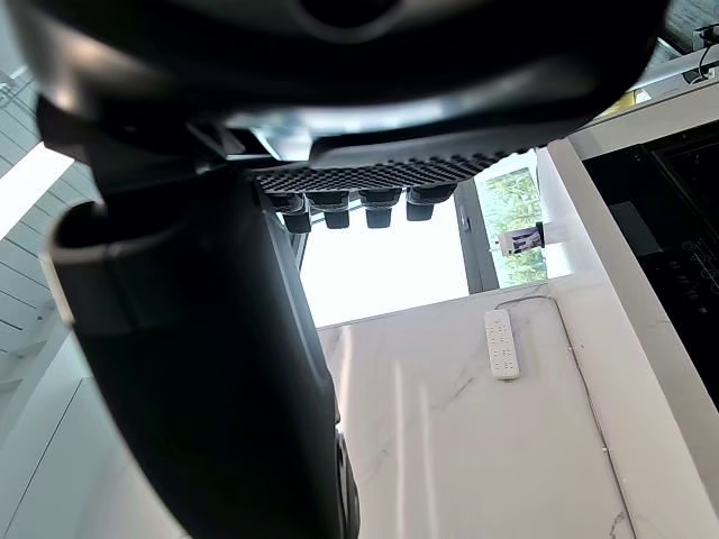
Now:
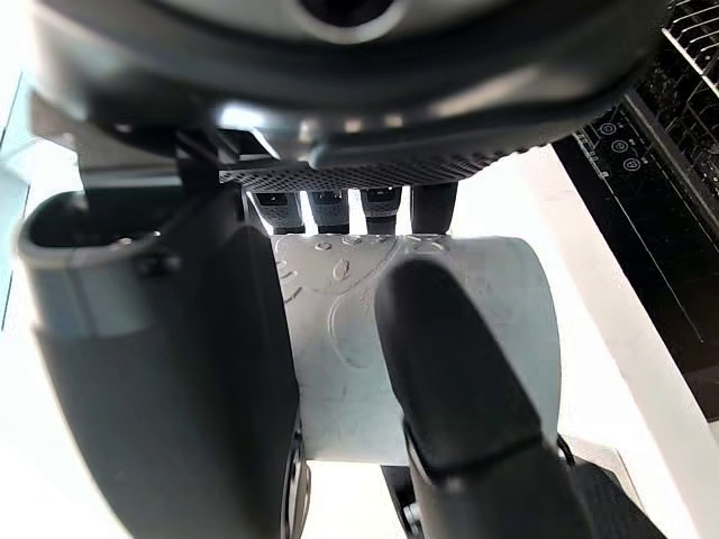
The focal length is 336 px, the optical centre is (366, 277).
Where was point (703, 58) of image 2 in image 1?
out of view
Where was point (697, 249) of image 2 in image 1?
out of view
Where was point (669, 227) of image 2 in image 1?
out of view
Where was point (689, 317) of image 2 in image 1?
out of view
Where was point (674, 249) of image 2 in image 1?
out of view
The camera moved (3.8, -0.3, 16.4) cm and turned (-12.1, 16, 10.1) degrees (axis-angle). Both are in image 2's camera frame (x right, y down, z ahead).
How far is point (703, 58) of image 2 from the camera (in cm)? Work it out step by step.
Same point in image 1: out of view, so can't triangulate
Depth ≈ 37.3 cm
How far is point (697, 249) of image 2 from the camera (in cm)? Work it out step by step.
Same point in image 1: out of view, so can't triangulate
Depth ≈ 30.0 cm
